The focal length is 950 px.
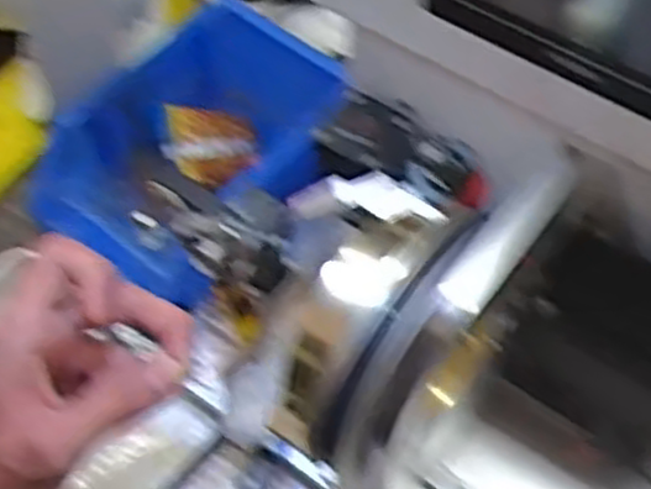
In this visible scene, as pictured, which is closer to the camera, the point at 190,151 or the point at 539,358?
the point at 539,358

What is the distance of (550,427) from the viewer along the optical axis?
20.27 inches

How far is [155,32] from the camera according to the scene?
640 millimetres

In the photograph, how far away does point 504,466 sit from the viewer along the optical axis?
0.501 m

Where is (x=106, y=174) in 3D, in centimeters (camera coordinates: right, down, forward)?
(-13.7, -4.4, 59.3)

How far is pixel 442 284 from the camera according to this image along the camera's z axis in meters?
0.334

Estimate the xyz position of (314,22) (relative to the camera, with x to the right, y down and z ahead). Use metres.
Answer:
(-0.008, -0.159, 0.682)

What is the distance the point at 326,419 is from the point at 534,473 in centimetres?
19.2

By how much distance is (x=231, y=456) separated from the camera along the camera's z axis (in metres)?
0.516

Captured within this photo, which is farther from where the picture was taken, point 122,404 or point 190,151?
point 190,151

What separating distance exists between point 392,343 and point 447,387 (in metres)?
0.076

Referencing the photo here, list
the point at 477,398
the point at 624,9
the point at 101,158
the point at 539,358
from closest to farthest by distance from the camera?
the point at 624,9 < the point at 539,358 < the point at 477,398 < the point at 101,158

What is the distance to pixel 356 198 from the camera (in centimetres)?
39.8

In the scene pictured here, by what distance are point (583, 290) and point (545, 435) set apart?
0.123 metres

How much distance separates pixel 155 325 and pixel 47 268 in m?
0.051

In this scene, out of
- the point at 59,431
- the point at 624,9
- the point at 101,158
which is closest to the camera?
the point at 59,431

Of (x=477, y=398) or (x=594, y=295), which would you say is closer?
(x=594, y=295)

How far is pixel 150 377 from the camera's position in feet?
1.272

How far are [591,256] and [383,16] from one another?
14.1 centimetres

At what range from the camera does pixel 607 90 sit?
0.353 m

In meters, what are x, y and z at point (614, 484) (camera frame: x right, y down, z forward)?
(0.155, 0.129, 0.509)

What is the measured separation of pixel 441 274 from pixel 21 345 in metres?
0.170

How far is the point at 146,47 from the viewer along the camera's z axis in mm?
629
